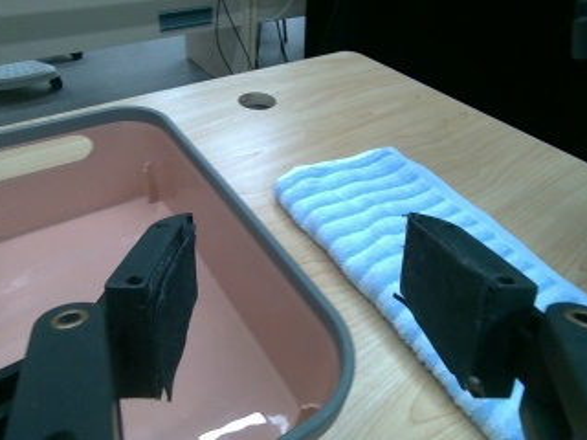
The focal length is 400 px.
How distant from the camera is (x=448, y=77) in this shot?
112.1 cm

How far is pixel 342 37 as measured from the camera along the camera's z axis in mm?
1407

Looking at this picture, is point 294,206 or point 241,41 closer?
point 294,206

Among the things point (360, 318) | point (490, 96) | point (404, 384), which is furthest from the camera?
point (490, 96)

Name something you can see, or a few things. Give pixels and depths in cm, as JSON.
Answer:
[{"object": "towel", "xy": [365, 197], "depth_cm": 36.2}]

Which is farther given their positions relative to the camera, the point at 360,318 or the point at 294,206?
the point at 294,206

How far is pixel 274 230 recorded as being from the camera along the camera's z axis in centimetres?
34.4

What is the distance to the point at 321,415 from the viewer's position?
0.499ft

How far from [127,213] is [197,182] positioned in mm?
99

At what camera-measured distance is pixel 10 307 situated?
255 mm

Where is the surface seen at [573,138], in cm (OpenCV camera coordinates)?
(60.3, -17.7, 91.2)

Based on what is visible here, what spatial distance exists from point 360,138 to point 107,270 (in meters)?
0.312

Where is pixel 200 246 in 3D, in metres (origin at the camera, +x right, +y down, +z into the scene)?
(-0.071, 0.020, 0.298)

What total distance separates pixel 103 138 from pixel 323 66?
413 millimetres

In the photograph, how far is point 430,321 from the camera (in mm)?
91

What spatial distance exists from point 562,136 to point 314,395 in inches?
37.98

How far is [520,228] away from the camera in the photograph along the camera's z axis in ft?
1.242

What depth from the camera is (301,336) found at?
0.204 metres
